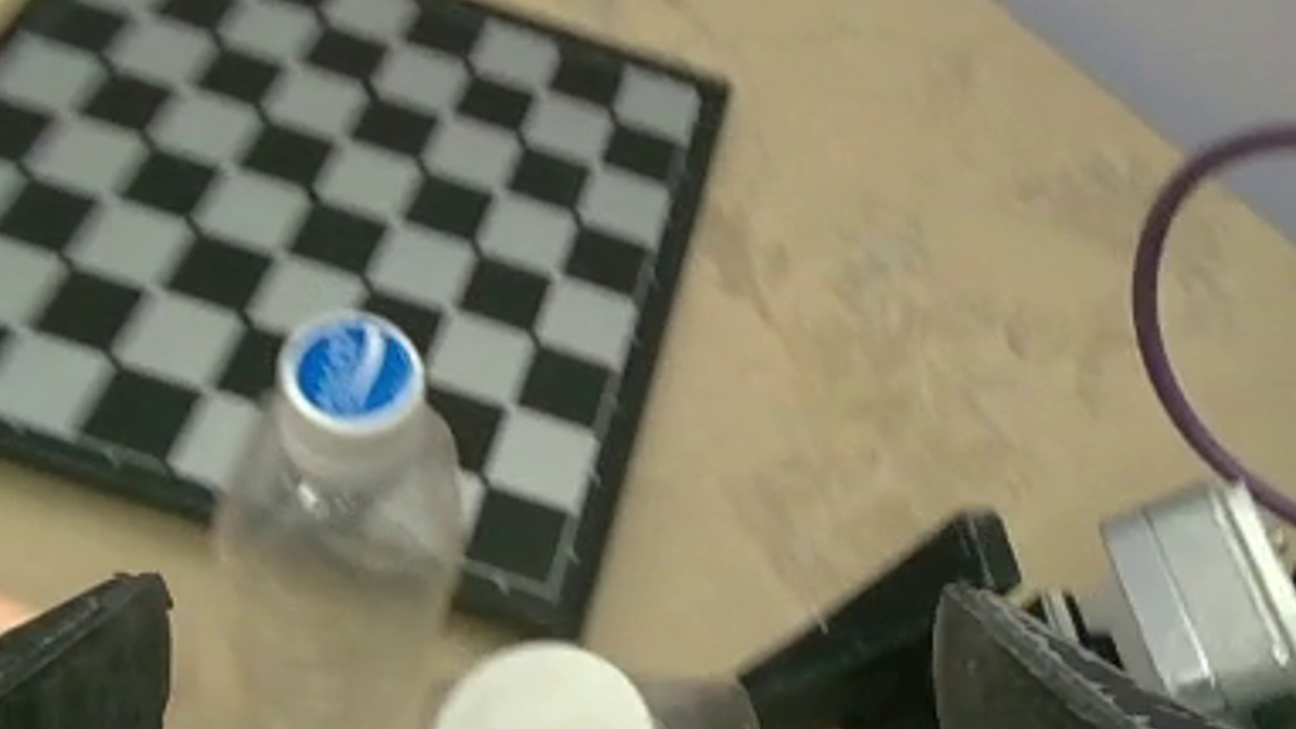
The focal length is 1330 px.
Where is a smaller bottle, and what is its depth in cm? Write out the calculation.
Position in the image: (330, 588)
Edge pixels: (222, 559), (463, 559)
Apparent size = 463 − 222 = 241 px
True size ≈ 5.8 cm
Distance from the camera = focal length × true size ÷ apparent size = 1330 × 5.8 ÷ 241 = 32.0 cm
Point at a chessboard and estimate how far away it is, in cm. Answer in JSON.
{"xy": [262, 208], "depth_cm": 54.1}
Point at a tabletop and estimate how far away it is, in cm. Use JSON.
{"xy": [941, 245], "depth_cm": 65.3}
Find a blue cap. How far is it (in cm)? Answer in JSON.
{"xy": [351, 371], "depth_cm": 27.6}
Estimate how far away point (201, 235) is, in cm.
52.5
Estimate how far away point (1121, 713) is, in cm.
10.2
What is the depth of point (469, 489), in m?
0.49
